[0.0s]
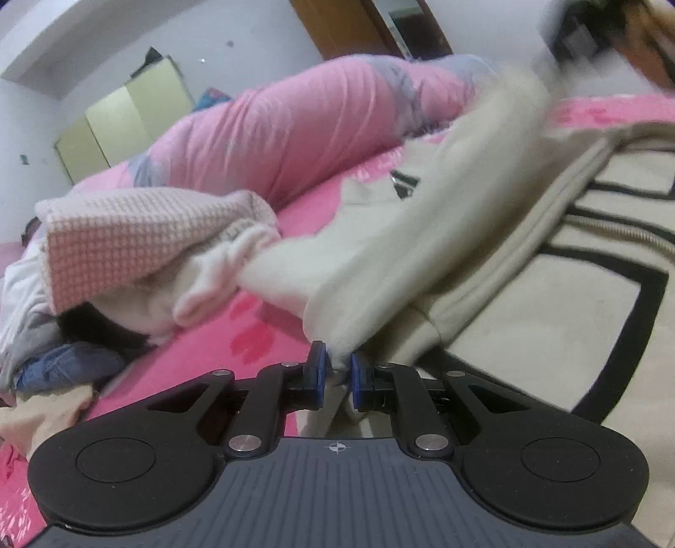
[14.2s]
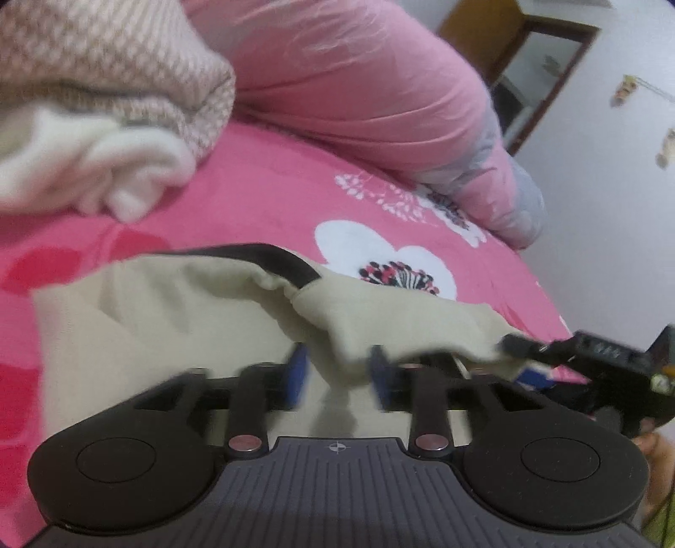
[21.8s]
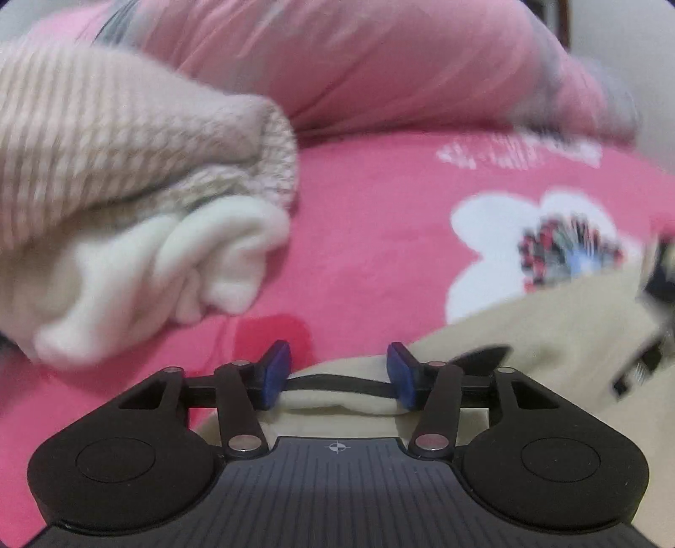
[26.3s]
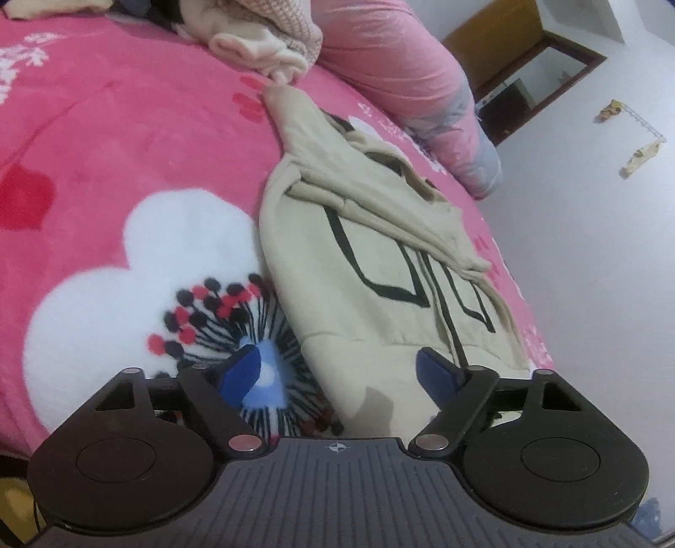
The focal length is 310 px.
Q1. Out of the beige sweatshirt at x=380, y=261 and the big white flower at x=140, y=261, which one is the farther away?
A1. the beige sweatshirt

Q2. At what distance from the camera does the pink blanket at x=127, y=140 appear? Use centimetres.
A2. 17.8cm

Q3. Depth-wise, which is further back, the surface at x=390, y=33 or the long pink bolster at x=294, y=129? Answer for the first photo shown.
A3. the surface at x=390, y=33

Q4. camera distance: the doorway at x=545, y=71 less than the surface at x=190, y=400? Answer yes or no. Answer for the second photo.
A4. no

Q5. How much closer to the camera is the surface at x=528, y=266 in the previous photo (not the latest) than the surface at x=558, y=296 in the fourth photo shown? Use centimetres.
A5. 115.0cm

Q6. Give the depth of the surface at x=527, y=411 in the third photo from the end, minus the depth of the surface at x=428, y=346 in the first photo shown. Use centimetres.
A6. -9.5cm

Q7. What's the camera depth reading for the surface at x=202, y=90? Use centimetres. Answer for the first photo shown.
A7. 197.6cm

